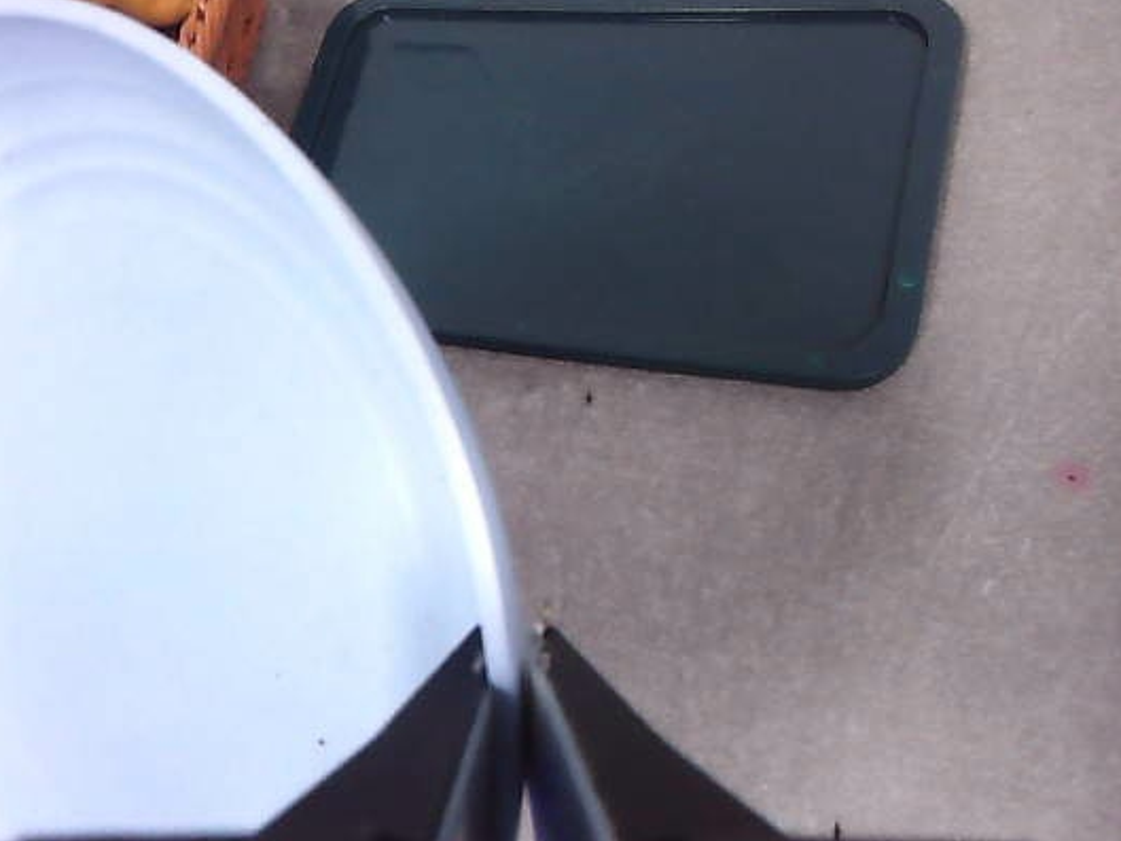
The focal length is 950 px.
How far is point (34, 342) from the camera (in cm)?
17.6
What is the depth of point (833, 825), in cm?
28.9
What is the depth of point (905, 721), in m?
0.293
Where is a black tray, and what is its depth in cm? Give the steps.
Pixel: (681, 183)
Endpoints: (295, 126), (935, 197)
Apparent size = sqrt((935 - 295)^2 + (197 - 126)^2) = 644 px
Physical size: about 27.1 cm
Depth = focal length * physical size / apparent size = 950 * 27.1 / 644 = 40.0 cm
